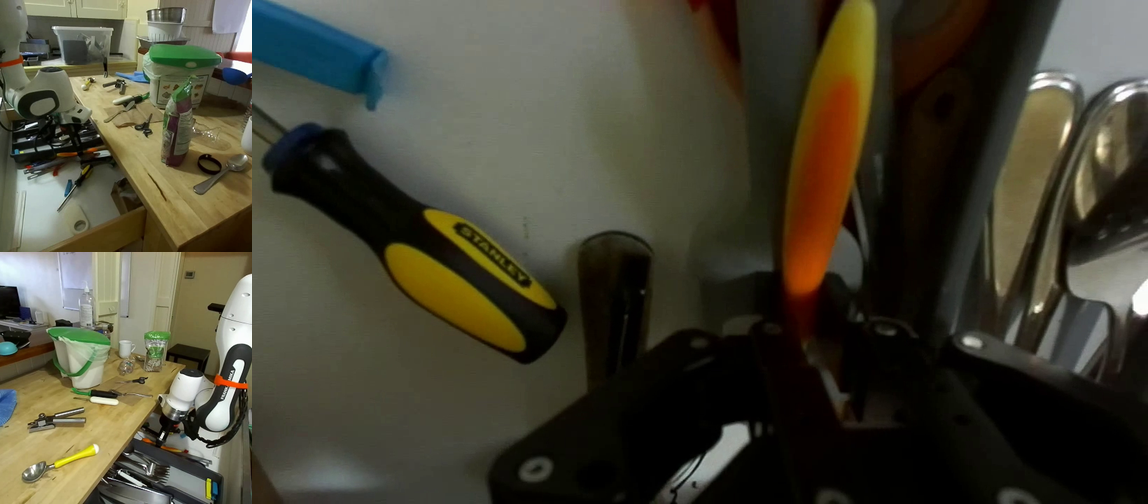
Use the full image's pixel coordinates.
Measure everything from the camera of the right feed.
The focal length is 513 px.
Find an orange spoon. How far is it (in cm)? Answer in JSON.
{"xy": [829, 140], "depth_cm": 11.6}
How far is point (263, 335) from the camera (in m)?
0.192
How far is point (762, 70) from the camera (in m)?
0.118
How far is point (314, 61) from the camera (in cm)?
13.8
